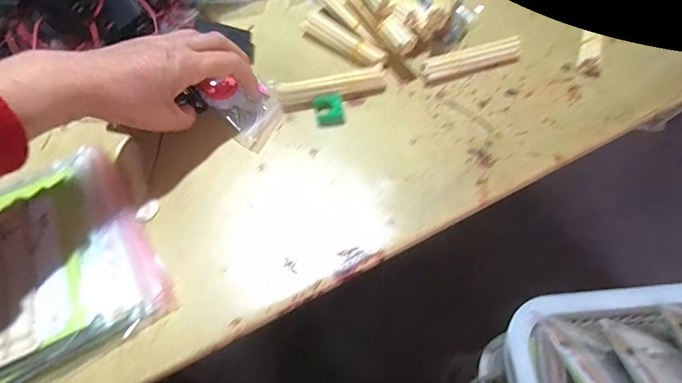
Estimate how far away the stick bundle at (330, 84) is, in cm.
39.8
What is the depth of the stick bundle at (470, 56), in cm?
40.9
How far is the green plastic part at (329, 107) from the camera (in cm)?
38.7
